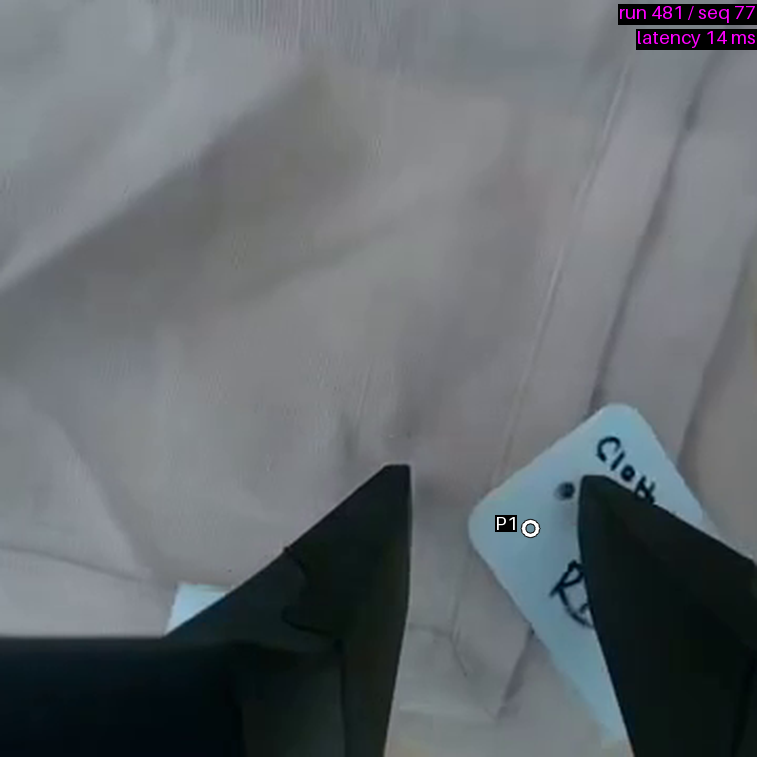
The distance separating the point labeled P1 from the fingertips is 1.8 centimetres.
